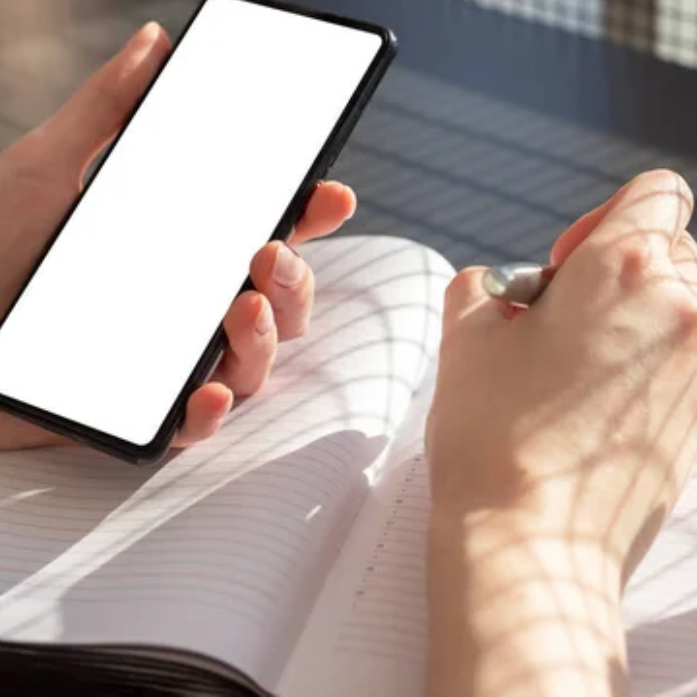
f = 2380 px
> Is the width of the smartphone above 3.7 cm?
Yes.
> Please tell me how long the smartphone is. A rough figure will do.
~17 cm.
